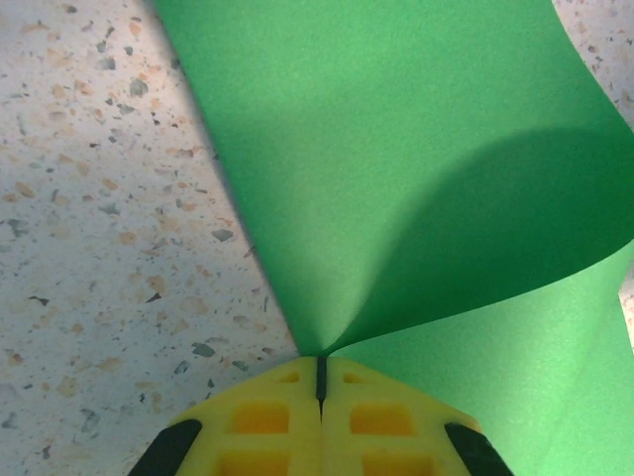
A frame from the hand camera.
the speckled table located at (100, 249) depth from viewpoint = 8.0 cm
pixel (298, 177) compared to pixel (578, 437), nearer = Pixel (298, 177)
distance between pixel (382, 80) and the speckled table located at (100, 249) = 7.3 cm
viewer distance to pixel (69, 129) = 7.7 cm
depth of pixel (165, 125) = 8.2 cm
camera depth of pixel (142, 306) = 8.3 cm
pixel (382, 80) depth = 9.0 cm
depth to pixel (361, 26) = 8.7 cm
